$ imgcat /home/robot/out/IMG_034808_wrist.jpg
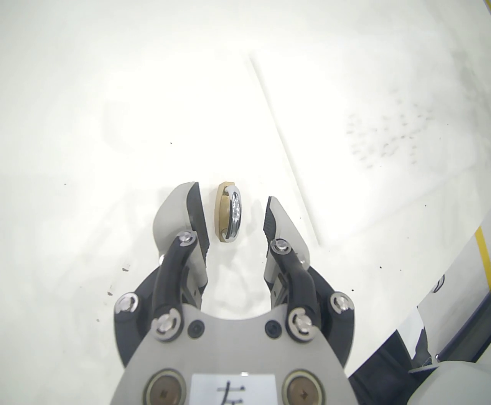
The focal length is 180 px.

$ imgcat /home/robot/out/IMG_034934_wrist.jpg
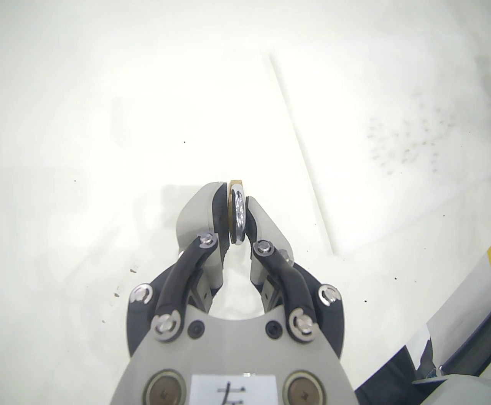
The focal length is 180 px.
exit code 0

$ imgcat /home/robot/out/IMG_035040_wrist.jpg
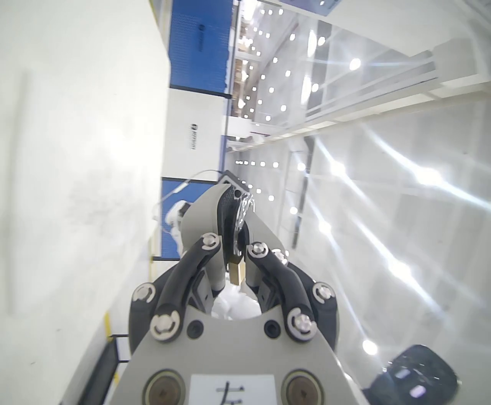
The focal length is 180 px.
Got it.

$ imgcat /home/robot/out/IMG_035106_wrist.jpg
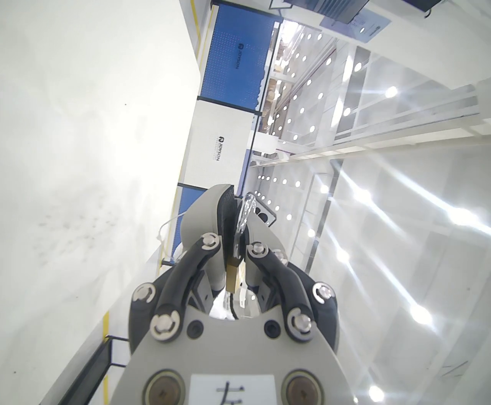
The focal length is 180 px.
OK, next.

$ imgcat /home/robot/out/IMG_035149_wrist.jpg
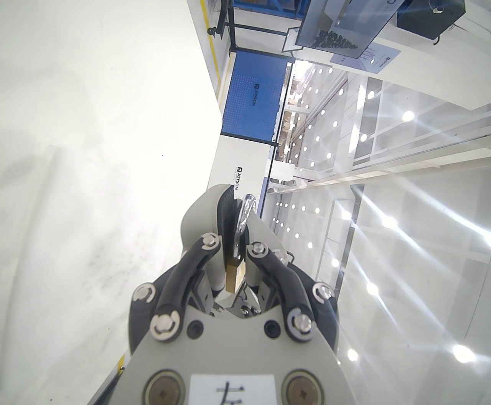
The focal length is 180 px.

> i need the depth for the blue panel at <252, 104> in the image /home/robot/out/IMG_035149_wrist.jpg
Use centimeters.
280.6 centimeters
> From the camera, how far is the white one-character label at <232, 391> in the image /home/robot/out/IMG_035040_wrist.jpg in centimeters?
4.6 centimeters
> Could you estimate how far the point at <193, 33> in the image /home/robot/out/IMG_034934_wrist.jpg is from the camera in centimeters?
14.7 centimeters
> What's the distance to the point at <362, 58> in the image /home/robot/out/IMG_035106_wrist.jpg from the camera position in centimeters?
386.4 centimeters
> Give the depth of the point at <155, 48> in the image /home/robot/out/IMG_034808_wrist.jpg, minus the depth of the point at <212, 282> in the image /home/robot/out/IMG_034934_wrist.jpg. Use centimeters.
5.7 centimeters
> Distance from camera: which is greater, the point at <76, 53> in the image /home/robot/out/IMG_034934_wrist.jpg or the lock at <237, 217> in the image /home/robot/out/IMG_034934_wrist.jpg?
the point at <76, 53> in the image /home/robot/out/IMG_034934_wrist.jpg
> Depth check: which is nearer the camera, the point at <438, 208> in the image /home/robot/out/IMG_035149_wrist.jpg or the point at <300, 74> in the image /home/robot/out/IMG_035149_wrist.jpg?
the point at <438, 208> in the image /home/robot/out/IMG_035149_wrist.jpg
